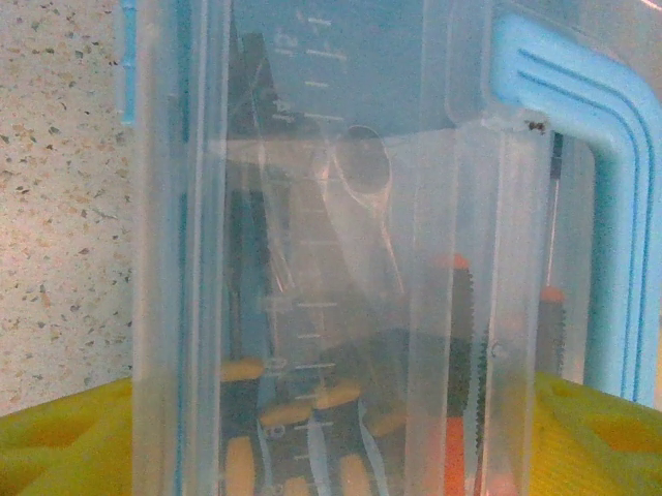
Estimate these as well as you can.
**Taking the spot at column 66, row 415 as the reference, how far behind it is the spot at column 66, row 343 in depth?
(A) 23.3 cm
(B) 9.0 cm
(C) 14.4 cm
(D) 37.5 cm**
B

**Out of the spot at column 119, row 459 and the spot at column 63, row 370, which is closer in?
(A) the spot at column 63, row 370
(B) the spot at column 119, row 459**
B

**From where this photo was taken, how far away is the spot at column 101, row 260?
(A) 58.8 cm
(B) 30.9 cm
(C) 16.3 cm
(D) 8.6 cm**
C

